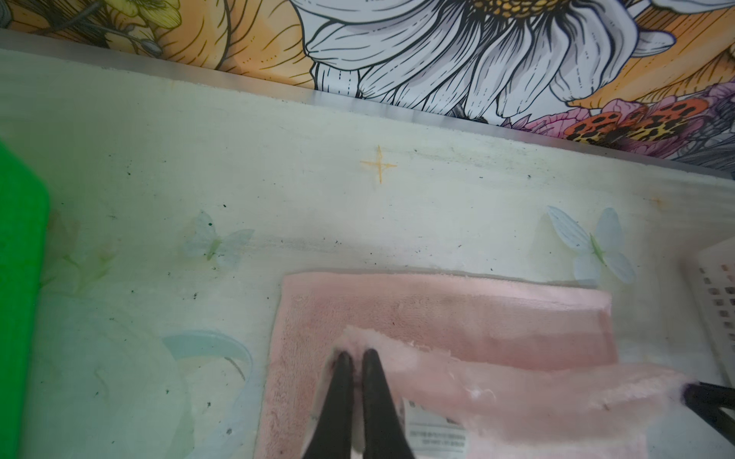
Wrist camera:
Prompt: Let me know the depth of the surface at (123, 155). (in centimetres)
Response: Roughly 18.6 cm.

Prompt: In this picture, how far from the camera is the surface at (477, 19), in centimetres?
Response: Around 20.7 cm.

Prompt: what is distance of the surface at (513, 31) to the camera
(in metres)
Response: Close to 0.215 m.

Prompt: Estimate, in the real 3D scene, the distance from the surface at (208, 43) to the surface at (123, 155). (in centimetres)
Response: 11.4 cm or so.

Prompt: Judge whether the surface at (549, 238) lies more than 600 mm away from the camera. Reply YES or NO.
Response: NO

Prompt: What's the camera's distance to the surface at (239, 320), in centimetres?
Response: About 17.5 cm from the camera.

